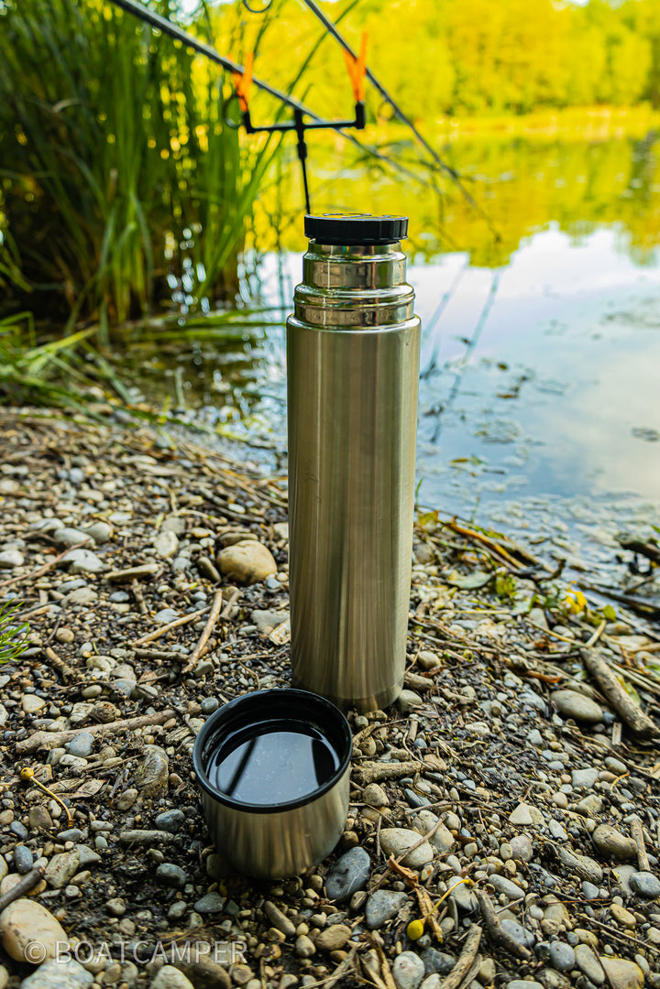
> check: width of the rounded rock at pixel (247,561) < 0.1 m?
Yes.
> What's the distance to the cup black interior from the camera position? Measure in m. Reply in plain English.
From the look of it, the cup black interior is 0.573 m from the camera.
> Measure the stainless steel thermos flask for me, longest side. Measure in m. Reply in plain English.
Tip to tip, the stainless steel thermos flask measures about 0.268 m.
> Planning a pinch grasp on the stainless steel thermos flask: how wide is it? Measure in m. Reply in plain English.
The real width of the stainless steel thermos flask is roughly 0.067 m.
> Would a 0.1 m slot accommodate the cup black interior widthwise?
Yes.
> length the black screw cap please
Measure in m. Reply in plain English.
Lengthwise, the black screw cap comes in at around 0.052 m.
